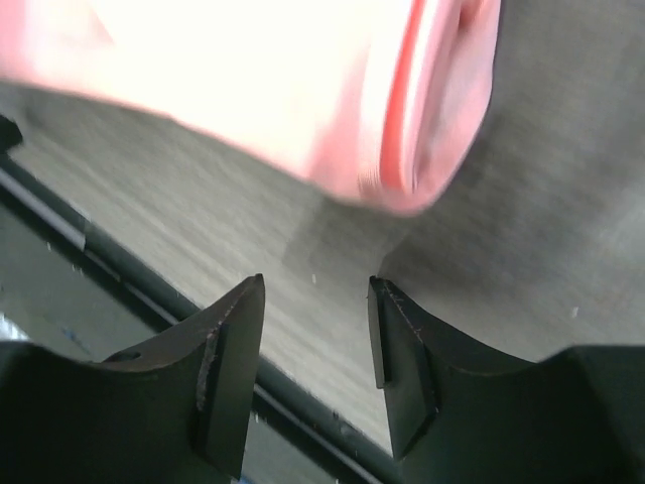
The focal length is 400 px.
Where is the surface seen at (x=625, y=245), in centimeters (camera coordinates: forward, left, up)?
(11.2, -8.7, -0.1)

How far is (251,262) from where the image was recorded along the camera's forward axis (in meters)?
0.177

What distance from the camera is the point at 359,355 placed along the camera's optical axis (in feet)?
0.555

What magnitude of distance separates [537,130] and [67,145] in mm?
218

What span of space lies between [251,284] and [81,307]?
17.9cm

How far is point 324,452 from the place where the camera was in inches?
8.35

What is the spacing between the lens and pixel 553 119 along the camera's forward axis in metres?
0.109

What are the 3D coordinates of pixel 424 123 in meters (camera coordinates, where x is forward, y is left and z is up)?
(0.097, -0.025, 0.029)

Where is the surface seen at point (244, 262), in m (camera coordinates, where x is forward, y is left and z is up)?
(0.179, 0.036, -0.010)

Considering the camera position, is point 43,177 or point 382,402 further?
point 43,177

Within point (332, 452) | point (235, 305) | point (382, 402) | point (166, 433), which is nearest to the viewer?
point (166, 433)

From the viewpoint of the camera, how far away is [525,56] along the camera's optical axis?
0.350ft

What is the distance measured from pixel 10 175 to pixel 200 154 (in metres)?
0.173

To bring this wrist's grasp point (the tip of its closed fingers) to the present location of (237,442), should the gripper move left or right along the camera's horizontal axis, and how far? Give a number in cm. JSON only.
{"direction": "left", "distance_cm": 2.1}

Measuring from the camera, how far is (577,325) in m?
0.126

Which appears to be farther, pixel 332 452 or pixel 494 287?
pixel 332 452

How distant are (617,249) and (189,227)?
166mm

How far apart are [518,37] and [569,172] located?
4.0 cm

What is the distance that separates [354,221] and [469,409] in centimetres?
10.0

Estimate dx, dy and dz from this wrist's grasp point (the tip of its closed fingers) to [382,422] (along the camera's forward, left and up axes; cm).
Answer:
(2.8, -2.9, -6.4)

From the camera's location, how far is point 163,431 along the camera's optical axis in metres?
0.060

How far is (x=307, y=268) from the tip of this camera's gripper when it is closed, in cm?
1.7

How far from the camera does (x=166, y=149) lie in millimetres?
176

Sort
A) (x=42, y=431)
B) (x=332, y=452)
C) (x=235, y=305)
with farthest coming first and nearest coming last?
(x=332, y=452)
(x=235, y=305)
(x=42, y=431)

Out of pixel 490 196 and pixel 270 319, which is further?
pixel 270 319

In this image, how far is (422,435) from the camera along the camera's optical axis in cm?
7.5

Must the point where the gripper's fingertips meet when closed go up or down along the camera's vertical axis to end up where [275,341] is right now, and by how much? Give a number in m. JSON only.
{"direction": "down", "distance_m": 0.030}
